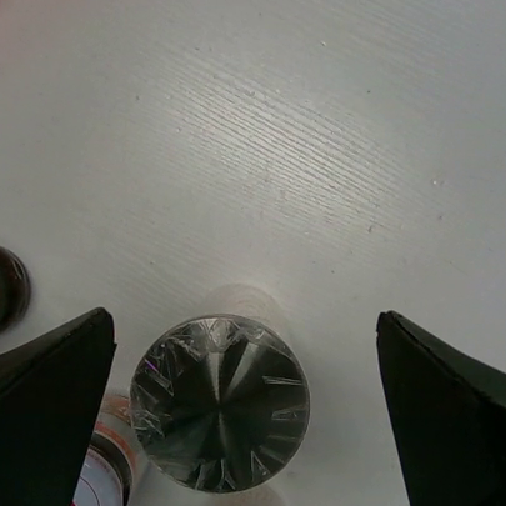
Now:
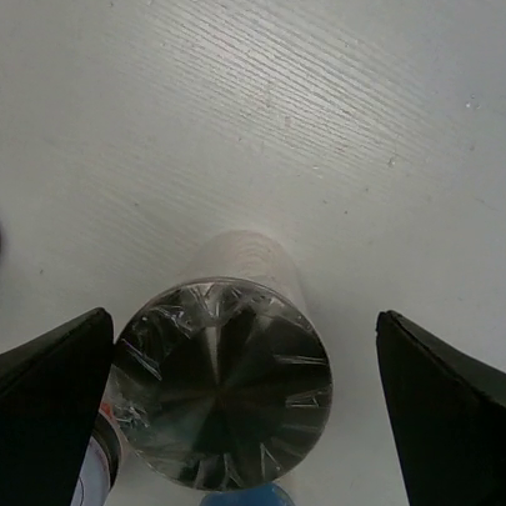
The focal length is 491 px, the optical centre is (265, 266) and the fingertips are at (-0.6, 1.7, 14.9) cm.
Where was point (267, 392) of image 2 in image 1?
[257, 407]
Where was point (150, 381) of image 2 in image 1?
[164, 396]
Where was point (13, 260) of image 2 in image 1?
[41, 310]
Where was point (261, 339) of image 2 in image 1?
[253, 363]
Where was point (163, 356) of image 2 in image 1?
[175, 376]
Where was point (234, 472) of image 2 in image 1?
[228, 475]
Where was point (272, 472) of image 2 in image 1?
[260, 476]
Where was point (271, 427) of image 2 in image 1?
[260, 437]
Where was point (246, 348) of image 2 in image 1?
[240, 370]
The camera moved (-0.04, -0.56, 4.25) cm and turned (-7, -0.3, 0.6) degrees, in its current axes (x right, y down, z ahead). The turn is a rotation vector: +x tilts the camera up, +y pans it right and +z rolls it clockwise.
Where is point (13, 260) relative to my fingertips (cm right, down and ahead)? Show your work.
Match in image 1: (41, 310)
Lens distortion: small
Corrected for the turn = (41, 310) rotated by (7, 0.3, -0.6) degrees = (45, 252)
Shift in x = 45 - 13 = 32 px
Pixels from centre = 45 - 265 = -220 px
Depth = (focal length × move right - pixels from centre × move ahead) / shift = (491 × (-0.04) - (-220) × 4.25) / 32 = (-19.64 - (-935)) / 32 = 915.36 / 32 = 28.6 cm
Right of the camera = (x - centre x) × depth / focal length = (13 - 265) × 28.6 / 491 = -14.7 cm
Down from the camera = (y - centre y) × depth / focal length = (260 - 266) × 28.6 / 491 = -0.3 cm
Offset = (right, down, depth) - fingertips = (-14.7, -0.3, 28.6) - (-0.6, 1.7, 14.9) = (-14.1, -2.0, 13.7) cm
Between the fingers? no
